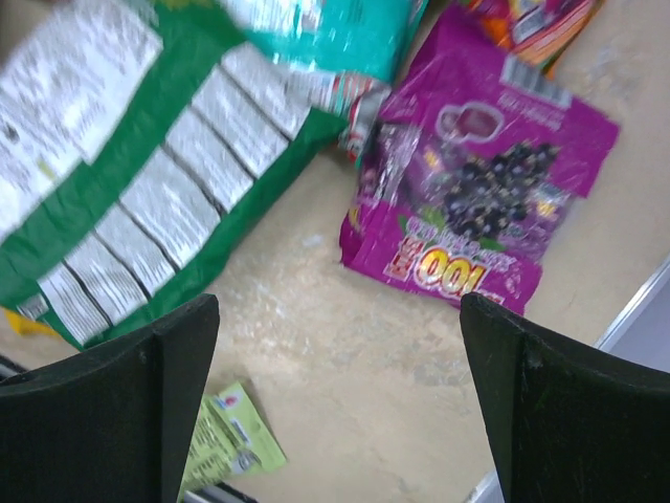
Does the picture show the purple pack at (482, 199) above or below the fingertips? above
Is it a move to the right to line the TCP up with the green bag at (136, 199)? no
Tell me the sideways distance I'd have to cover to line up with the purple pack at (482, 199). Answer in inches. 3.6 to the right
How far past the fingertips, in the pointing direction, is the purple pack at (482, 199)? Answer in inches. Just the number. 4.3
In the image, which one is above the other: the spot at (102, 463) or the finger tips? the finger tips
